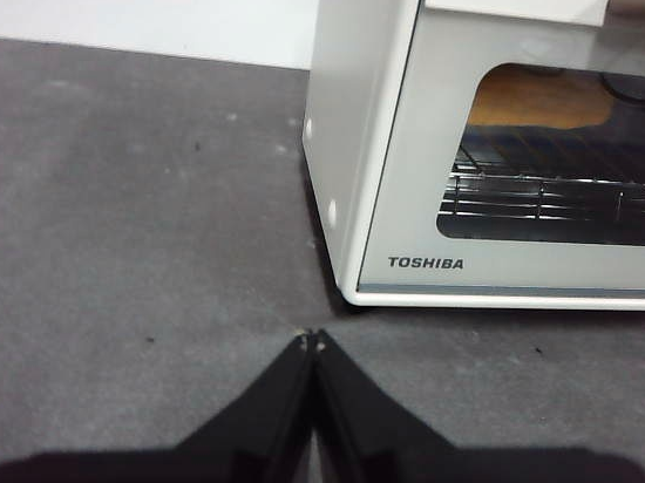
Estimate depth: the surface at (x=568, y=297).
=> approximately 11.9 inches
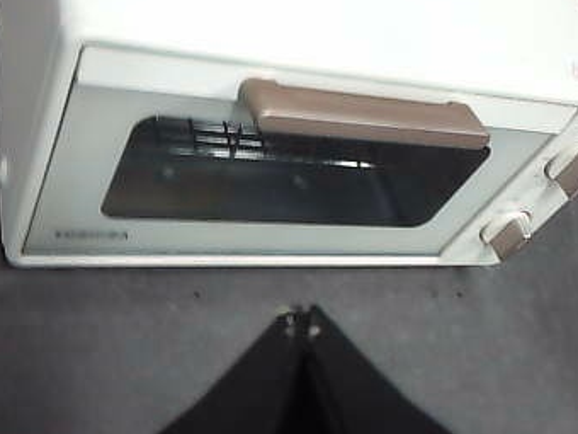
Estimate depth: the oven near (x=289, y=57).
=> approximately 14.0 inches
